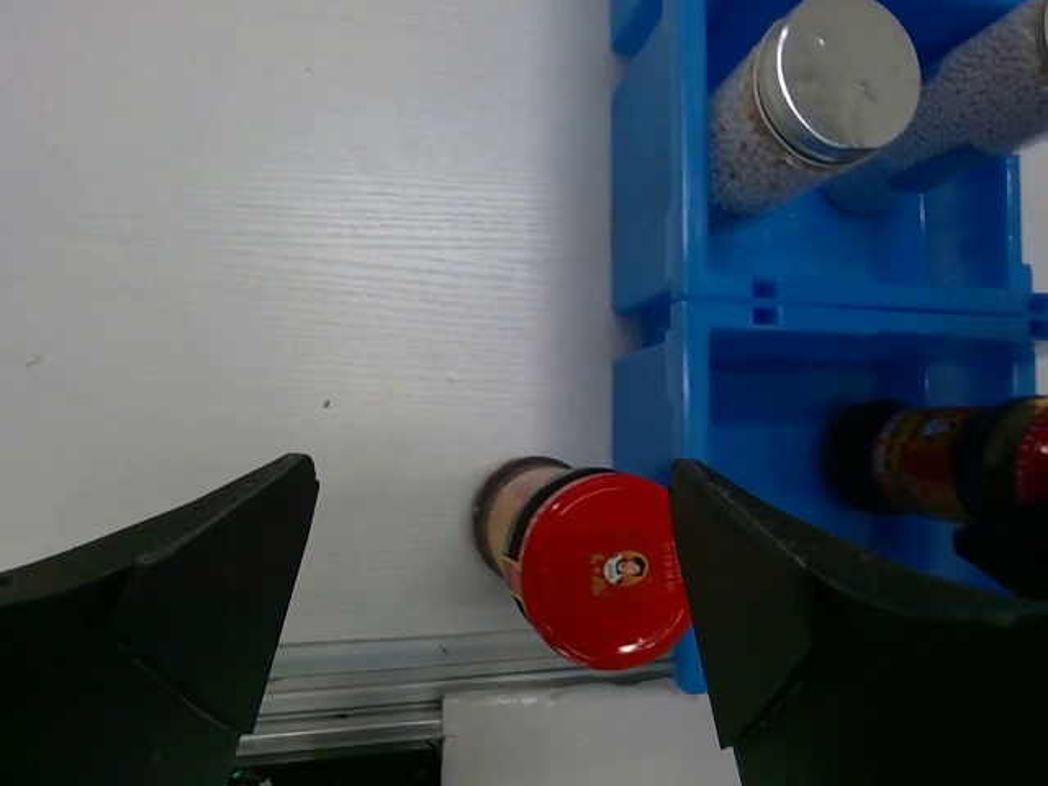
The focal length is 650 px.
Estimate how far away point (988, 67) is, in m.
0.28
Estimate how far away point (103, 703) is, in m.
0.07
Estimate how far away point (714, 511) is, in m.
0.12
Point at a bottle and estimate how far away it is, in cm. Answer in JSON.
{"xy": [827, 89], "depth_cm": 21.7}
